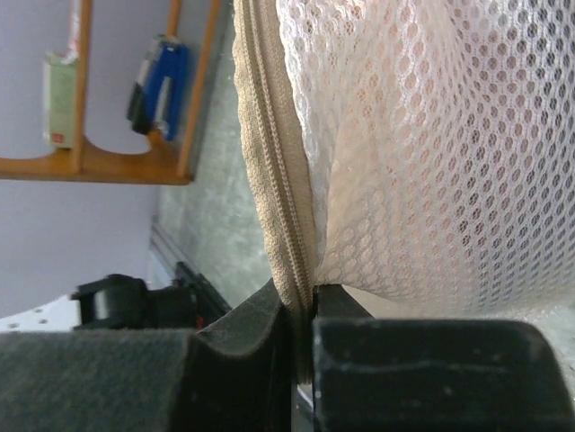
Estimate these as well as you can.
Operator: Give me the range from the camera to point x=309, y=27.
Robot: 87 mm
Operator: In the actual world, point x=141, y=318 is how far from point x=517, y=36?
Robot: 514 mm
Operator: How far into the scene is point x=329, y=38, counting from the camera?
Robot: 88 mm
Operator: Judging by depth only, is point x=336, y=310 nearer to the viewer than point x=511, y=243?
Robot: yep
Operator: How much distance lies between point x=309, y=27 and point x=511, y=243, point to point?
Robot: 89 mm
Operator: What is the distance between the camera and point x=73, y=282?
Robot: 799 mm
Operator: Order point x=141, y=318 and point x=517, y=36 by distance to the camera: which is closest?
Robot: point x=517, y=36
